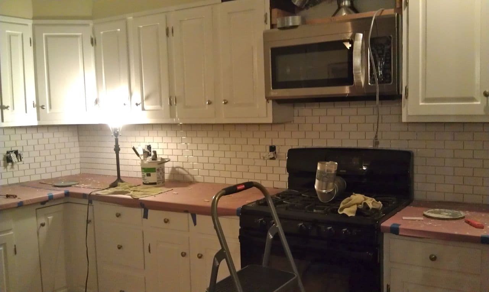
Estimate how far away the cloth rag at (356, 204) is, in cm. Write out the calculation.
Edge pixels: (337, 211), (380, 201)
True size across the view ≈ 23.7 cm
Size in pixels = √((380 - 337)² + (211 - 201)²) = 44 px
Focal length ≈ 460 px
Depth = focal length × true size / size in pixels = 460 × 23.7 / 44 = 247.8 cm
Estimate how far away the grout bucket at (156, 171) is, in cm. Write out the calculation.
Edge pixels: (140, 161), (169, 161)
True size across the view ≈ 22.4 cm
Size in pixels = 169 - 140 = 29 px
Depth = focal length × true size / size in pixels = 460 × 22.4 / 29 = 355.3 cm
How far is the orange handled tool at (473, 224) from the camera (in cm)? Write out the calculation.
Edge pixels: (464, 219), (484, 227)
True size across the view ≈ 10.2 cm
Size in pixels = √((484 - 464)² + (227 - 219)²) = 22 px
Depth = focal length × true size / size in pixels = 460 × 10.2 / 22 = 213.3 cm
